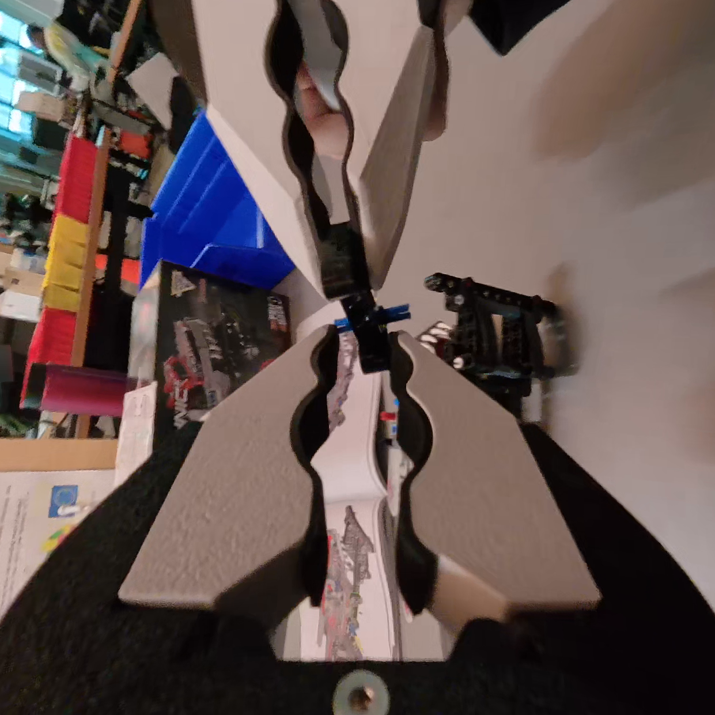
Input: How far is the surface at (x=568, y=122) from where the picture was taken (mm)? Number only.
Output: 288
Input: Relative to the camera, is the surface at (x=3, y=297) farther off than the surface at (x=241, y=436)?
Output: Yes
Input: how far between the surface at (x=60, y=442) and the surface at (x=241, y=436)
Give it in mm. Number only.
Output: 479
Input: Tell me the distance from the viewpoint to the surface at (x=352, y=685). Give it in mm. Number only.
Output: 50
